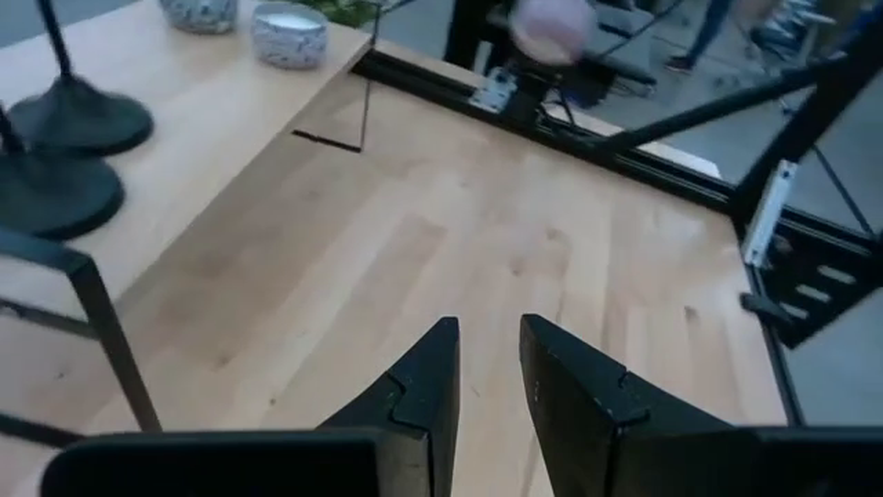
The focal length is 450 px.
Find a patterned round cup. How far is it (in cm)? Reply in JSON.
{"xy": [290, 26], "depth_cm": 35.2}
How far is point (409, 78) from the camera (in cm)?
73.7
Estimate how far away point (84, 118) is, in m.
0.247
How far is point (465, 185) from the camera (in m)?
0.574
